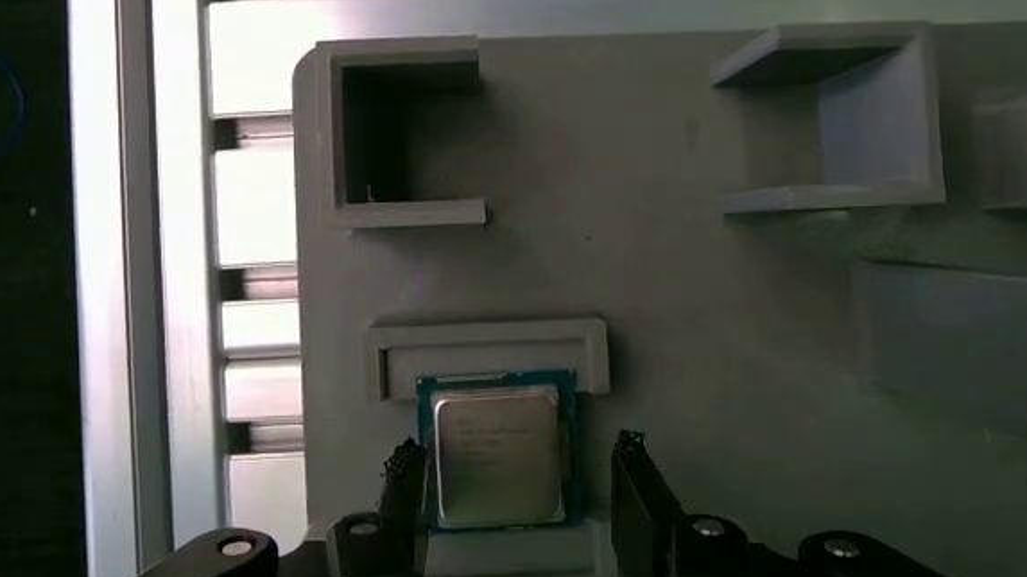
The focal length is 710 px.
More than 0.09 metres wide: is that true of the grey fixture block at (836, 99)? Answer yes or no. No
